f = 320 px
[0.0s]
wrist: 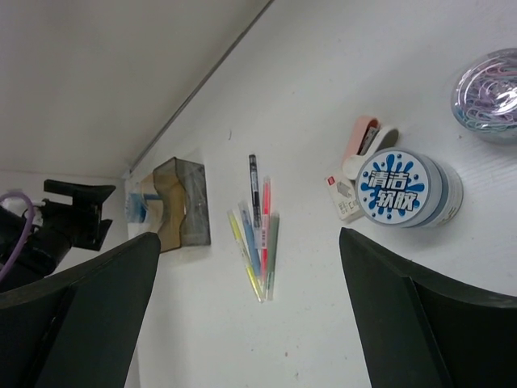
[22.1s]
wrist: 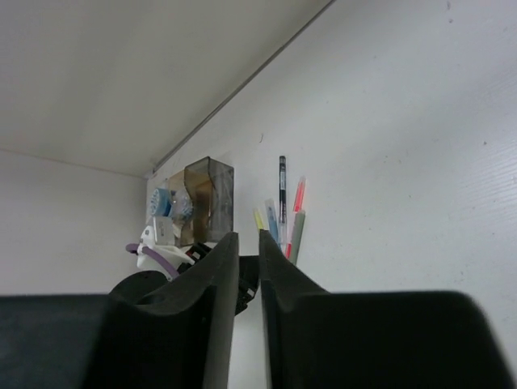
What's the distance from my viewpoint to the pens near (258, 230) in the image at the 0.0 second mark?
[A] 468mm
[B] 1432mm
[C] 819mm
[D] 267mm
A
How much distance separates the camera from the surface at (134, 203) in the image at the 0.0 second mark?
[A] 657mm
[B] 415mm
A
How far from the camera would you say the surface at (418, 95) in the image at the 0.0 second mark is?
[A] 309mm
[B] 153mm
A
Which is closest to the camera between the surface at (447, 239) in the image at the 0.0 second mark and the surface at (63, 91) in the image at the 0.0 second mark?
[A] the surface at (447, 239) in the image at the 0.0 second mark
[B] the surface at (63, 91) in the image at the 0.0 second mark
A
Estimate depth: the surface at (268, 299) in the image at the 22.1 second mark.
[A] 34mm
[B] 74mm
B
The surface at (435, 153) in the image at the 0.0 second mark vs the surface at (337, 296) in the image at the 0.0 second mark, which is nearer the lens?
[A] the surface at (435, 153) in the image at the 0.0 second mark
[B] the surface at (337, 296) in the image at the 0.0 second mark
A
